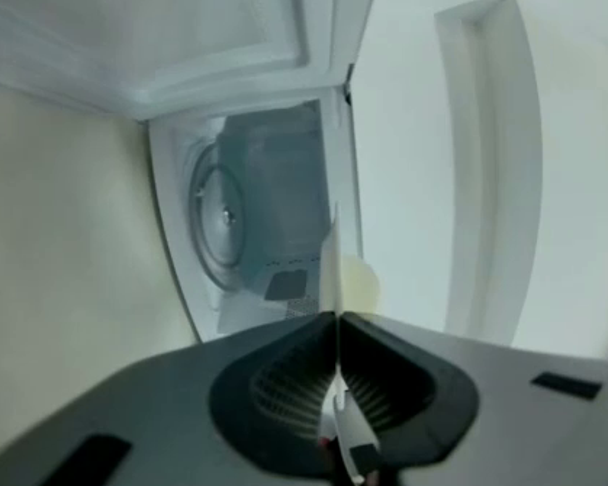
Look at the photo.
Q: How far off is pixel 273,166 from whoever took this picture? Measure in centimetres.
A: About 42.9 cm.
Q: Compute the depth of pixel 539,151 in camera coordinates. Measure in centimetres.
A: Looks like 29.0 cm.
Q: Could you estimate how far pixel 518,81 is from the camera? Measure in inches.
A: 10.9 in from the camera.
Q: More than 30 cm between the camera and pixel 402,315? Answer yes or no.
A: yes
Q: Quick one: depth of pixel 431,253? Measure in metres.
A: 0.556 m.
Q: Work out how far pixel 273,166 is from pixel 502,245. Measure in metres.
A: My estimate is 0.652 m.
